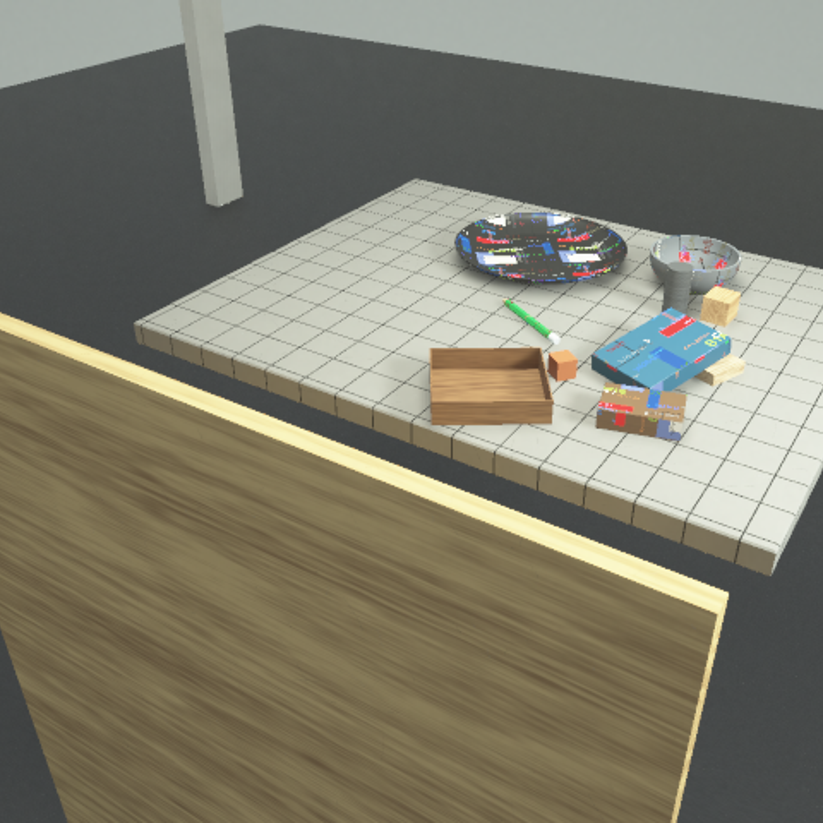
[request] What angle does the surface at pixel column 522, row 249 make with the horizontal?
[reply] 0 deg
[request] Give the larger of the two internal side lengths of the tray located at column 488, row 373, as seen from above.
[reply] 12.3 centimetres
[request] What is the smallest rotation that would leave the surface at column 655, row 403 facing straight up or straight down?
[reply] 0 deg
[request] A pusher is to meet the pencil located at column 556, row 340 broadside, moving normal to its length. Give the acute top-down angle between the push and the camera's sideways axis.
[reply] 25 deg
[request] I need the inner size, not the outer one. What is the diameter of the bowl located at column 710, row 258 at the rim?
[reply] 11.1 centimetres
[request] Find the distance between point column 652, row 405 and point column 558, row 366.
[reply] 12.3 centimetres
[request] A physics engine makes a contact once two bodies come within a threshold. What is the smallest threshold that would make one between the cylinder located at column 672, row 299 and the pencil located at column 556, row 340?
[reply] 15.8 centimetres
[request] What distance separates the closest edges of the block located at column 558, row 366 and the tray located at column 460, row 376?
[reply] 0.8 centimetres
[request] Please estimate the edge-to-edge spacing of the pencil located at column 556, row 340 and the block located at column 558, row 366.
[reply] 5.2 centimetres
